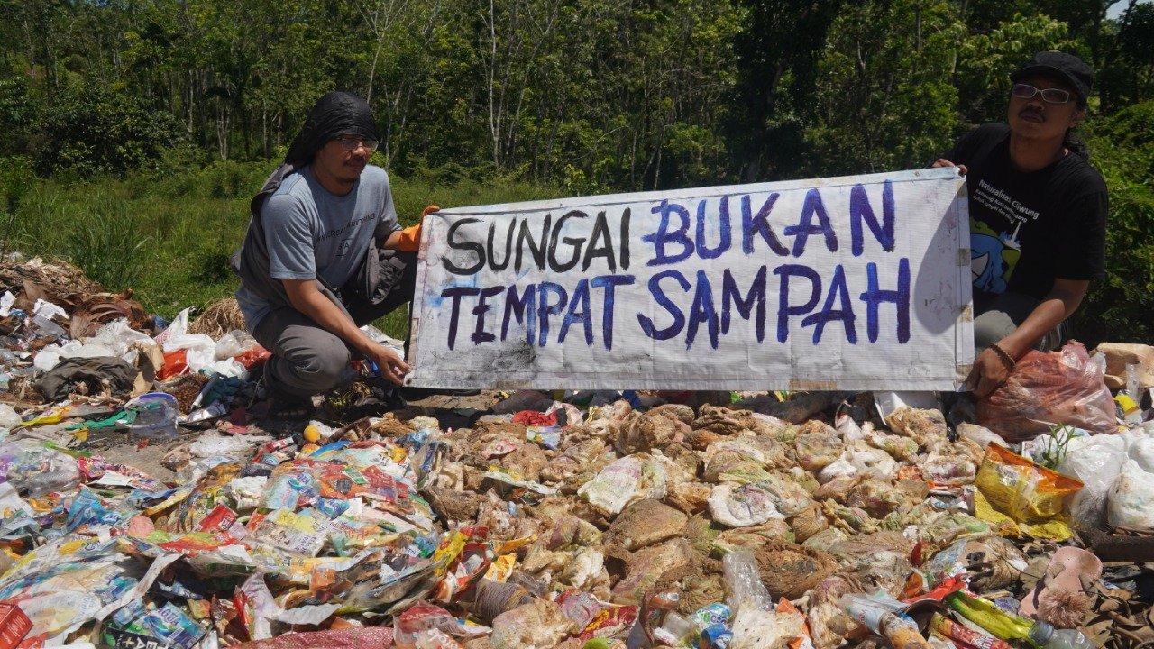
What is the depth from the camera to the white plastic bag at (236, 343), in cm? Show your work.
Edges: (215, 358), (255, 339)
True size across the line of sight ≈ 28.1 cm
Size in the image = √((255 - 215)² + (358 - 339)²) = 44 px
Focal length ≈ 890 px
Distance from the camera = focal length · true size / size in the image = 890 · 28.1 / 44 = 568.4 cm
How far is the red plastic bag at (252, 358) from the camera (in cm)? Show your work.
Edges: (233, 358), (271, 353)
True size across the line of sight ≈ 23.9 cm
Size in the image = √((271 - 233)² + (358 - 353)²) = 38 px
Distance from the camera = focal length · true size / size in the image = 890 · 23.9 / 38 = 559.8 cm
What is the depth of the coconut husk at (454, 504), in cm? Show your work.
Edges: (420, 493), (480, 503)
True size across the line of sight ≈ 24.0 cm
Size in the image = √((480 - 420)² + (503 - 493)²) = 61 px
Distance from the camera = focal length · true size / size in the image = 890 · 24.0 / 61 = 350.2 cm
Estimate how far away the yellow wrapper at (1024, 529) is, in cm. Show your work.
Edges: (972, 504), (1074, 536)
True size across the line of sight ≈ 39.8 cm
Size in the image = √((1074 - 972)² + (536 - 504)²) = 107 px
Distance from the camera = focal length · true size / size in the image = 890 · 39.8 / 107 = 331.0 cm
